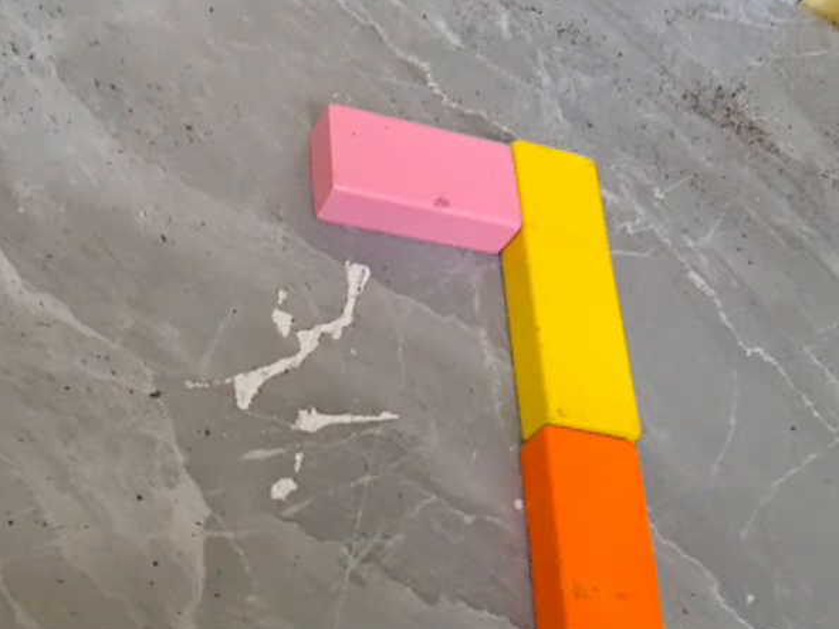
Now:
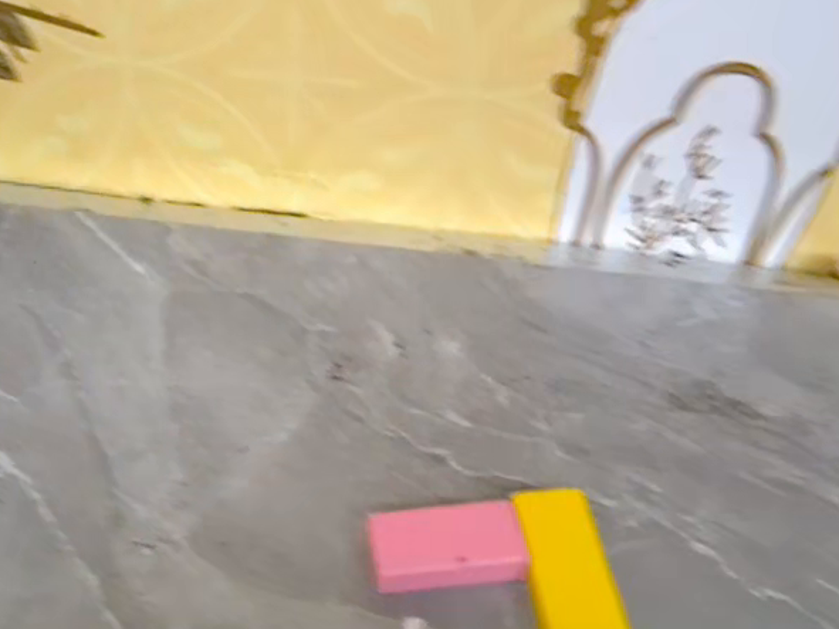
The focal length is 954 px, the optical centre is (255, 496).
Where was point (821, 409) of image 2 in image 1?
[835, 164]
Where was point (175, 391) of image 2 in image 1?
out of view
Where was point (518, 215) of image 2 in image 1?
out of view
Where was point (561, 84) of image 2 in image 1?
out of view
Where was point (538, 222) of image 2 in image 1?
out of view
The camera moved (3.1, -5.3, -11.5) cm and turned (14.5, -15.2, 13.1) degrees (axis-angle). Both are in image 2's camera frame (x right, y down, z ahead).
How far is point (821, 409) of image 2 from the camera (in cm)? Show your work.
In image 1: (835, 164)
Lens distortion: small, but non-square pixels can throw off triangulation
Depth by eye ≈ 43.7 cm
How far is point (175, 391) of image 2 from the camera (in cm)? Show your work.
In image 1: out of view, so can't triangulate
Depth by eye ≈ 45.8 cm
